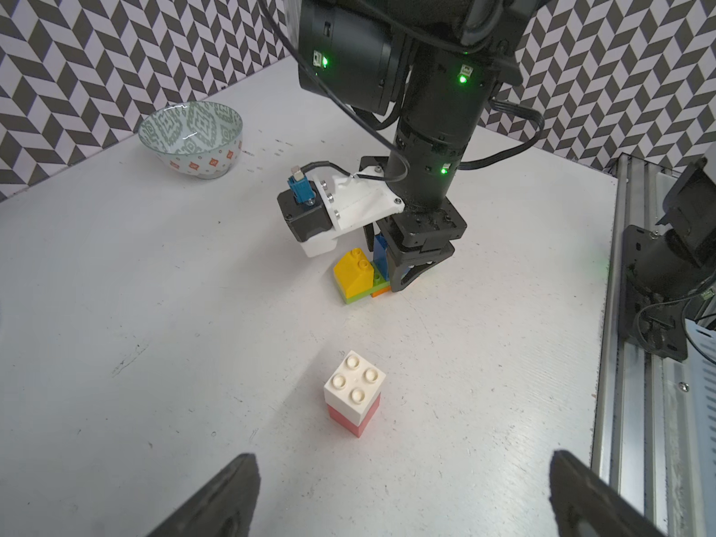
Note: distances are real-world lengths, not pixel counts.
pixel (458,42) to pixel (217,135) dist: 375 mm.
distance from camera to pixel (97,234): 371 mm.
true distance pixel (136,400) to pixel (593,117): 738 mm.
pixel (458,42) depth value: 175 mm.
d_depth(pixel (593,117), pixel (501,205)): 82 mm.
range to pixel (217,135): 449 mm.
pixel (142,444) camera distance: 245 mm.
